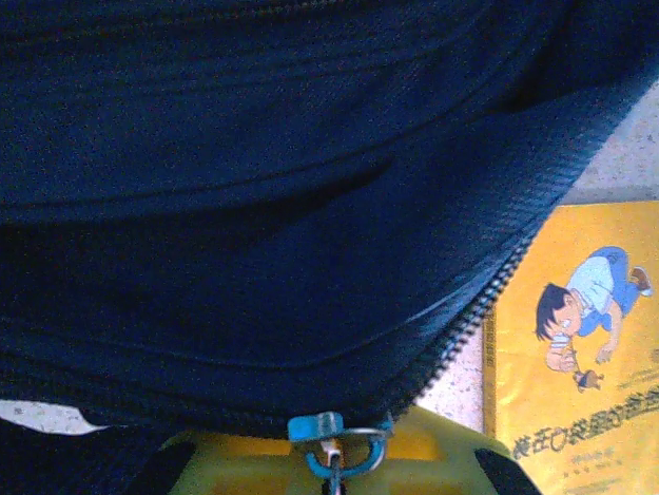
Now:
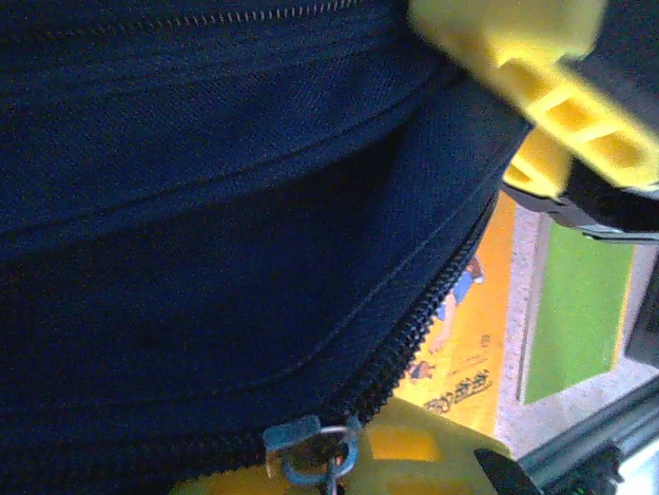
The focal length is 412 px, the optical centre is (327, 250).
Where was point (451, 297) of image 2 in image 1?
[616, 307]
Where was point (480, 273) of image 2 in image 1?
[647, 286]
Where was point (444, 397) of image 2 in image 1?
[614, 410]
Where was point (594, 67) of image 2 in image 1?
out of view
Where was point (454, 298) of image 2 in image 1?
[620, 309]
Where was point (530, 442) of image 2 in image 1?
out of view
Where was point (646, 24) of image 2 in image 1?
out of view
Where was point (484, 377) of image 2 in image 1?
[658, 394]
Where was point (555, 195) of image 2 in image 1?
out of view
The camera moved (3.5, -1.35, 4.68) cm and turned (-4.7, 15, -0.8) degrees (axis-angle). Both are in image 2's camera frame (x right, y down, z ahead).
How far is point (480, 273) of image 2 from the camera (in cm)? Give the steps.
In image 1: (647, 286)
Lens distortion: small
Without the rotation = (647, 286) rotated by (4.7, -15, 0.8) degrees = (499, 252)
Shift in y = 252 - 273 = -21 px
Pixels from centre = 252 - 250 = 2 px
Depth = (focal length * move down - pixels from centre * move ahead) / shift = (412 * (-1.35) - 2 * 4.68) / (-21) = (-556.2 - 9.36) / (-21) = -565.56 / (-21) = 26.9 cm
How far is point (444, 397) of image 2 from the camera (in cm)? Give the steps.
In image 1: (614, 410)
Lens distortion: small
Without the rotation = (614, 410) rotated by (4.7, -15, 0.8) degrees = (469, 358)
Shift in y = 358 - 397 = -39 px
Pixels from centre = 358 - 250 = 108 px
Depth = (focal length * move down - pixels from centre * move ahead) / shift = (412 * (-1.35) - 108 * 4.68) / (-39) = (-556.2 - 505.44) / (-39) = -1061.64 / (-39) = 27.2 cm
